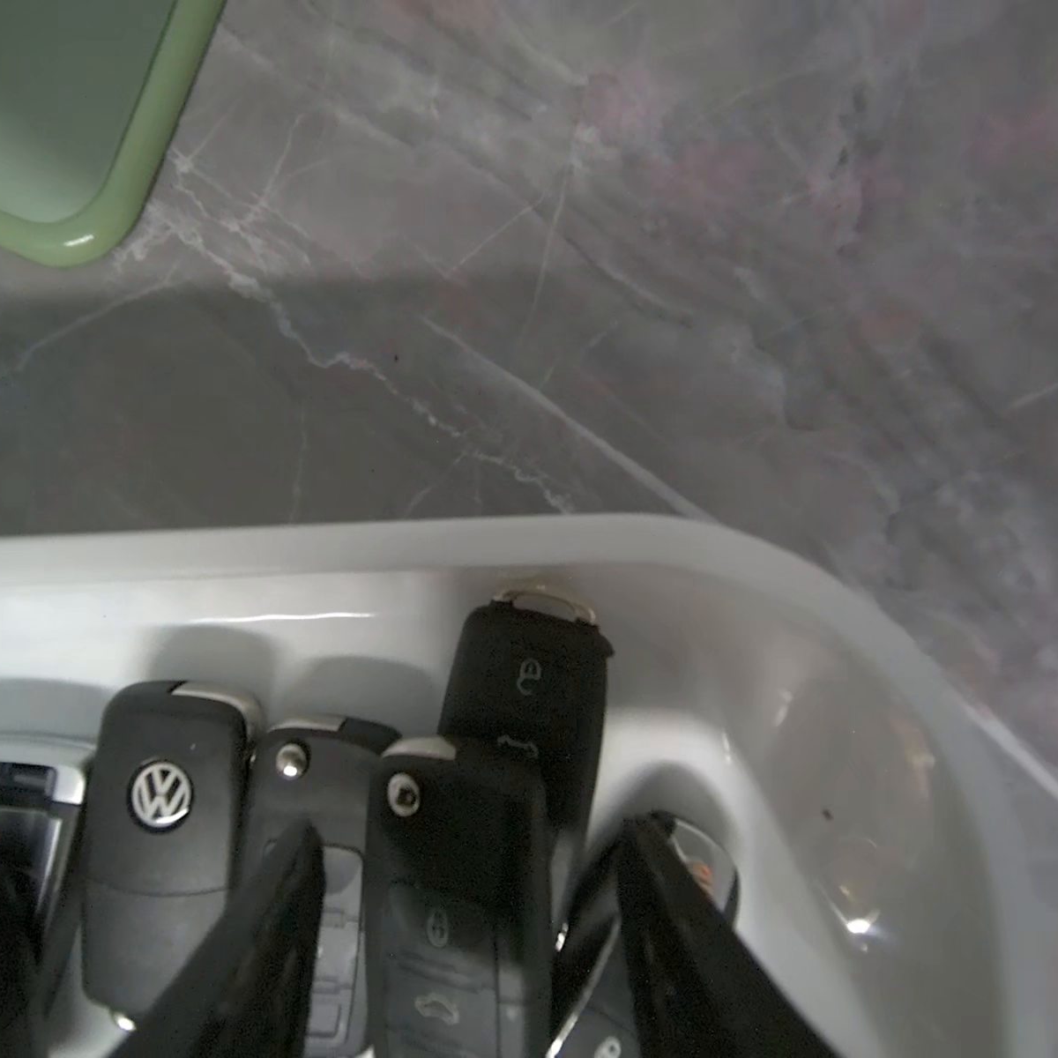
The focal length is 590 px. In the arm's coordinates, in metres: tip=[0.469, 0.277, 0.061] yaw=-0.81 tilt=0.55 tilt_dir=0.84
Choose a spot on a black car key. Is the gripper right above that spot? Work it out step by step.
Black car key: at (457, 824)
Going straight down, the gripper lands at: (456, 819)
Error right in the image: about 0.001 m
Error up in the image: about -0.001 m
Image right, in the arm's axes = (cos(yaw), sin(yaw)) = (cos(-0.81), sin(-0.81)) = (0.689, -0.724)
Image up, in the arm's axes = (-sin(yaw), cos(yaw)) = (0.724, 0.689)
Move = error right * image right + error up * image up = 0.001 * (0.689, -0.724) + (-0.001) * (0.724, 0.689) = (0.000, -0.001) m
Target = tip + move = (0.469, 0.277) + (0.000, -0.001) = (0.469, 0.276) m
Distance to move = sqrt(0.000^2 + (-0.001)^2) = 0.001 m
Lined up (within 0.02 m)? 0.001 < 0.02, so yes
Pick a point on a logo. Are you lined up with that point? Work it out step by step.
Logo: at (163, 784)
Going straight down, the gripper lands at: (456, 819)
Error right in the image: about -0.062 m
Error up in the image: about 0.001 m
Image right, in the arm's axes = (cos(yaw), sin(yaw)) = (cos(-0.81), sin(-0.81)) = (0.689, -0.724)
Image up, in the arm's axes = (-sin(yaw), cos(yaw)) = (0.724, 0.689)
Move = error right * image right + error up * image up = -0.062 * (0.689, -0.724) + 0.001 * (0.724, 0.689) = (-0.042, 0.046) m
Target = tip + move = (0.469, 0.277) + (-0.042, 0.046) = (0.427, 0.323) m
Distance to move = sqrt((-0.042)^2 + 0.046^2) = 0.062 m
Lined up (within 0.02 m)? 0.062 >= 0.02, so no
